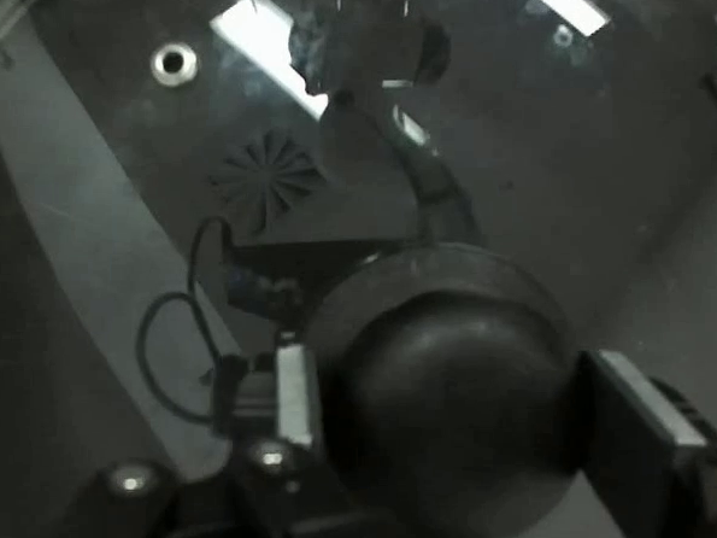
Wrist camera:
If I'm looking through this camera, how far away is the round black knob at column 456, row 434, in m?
about 0.159 metres
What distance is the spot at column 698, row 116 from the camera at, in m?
about 0.218 metres
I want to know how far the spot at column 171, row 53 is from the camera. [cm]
about 20.4 centimetres
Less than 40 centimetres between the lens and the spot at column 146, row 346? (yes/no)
yes
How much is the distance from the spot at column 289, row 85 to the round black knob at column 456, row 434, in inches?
about 3.7 inches
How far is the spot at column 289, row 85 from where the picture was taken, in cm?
about 20.7 centimetres
